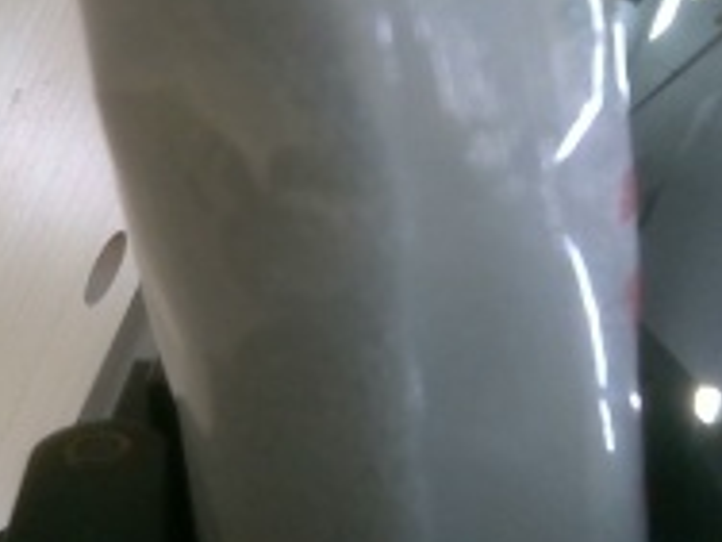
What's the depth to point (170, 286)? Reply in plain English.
The camera is separated from point (170, 286) by 0.066 metres.
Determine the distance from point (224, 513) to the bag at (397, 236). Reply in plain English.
The distance of point (224, 513) from the bag at (397, 236) is about 0.027 metres.
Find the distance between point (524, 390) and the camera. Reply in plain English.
In camera coordinates, point (524, 390) has a depth of 0.065 metres.
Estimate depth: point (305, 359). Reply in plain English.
From the lens, point (305, 359) is about 0.063 metres away.
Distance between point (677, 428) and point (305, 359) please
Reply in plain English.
Taking depth into account, point (677, 428) and point (305, 359) are 0.036 metres apart.
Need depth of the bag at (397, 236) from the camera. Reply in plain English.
The depth of the bag at (397, 236) is 0.061 metres.
